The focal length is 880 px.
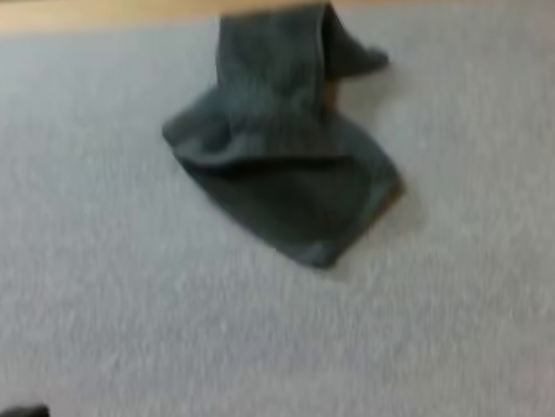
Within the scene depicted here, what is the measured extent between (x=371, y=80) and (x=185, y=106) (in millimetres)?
138

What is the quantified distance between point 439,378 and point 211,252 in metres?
0.172

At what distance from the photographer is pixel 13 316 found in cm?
54.7

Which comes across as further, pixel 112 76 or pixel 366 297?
pixel 112 76

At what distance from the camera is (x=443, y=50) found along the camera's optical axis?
0.662m

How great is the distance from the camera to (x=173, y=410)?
47.3 centimetres

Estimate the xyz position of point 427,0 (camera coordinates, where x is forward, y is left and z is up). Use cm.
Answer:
(70.7, -12.0, 16.6)

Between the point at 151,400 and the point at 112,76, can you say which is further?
the point at 112,76

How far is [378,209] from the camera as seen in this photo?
1.814 feet

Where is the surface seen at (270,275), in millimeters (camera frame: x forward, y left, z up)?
(530, 4, -40)

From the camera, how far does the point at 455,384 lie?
450mm

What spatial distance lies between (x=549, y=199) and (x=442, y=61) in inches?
6.41

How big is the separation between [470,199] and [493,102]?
0.099m

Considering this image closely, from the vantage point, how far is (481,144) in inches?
22.93

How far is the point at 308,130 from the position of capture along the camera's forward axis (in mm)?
600

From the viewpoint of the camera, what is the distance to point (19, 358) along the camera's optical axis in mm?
521

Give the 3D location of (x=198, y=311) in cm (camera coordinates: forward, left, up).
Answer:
(52.1, 4.6, -6.1)

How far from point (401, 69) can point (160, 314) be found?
26.5 centimetres

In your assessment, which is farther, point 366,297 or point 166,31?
point 166,31

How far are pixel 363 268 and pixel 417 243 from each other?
0.037m

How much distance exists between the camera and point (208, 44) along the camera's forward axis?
71.4 centimetres
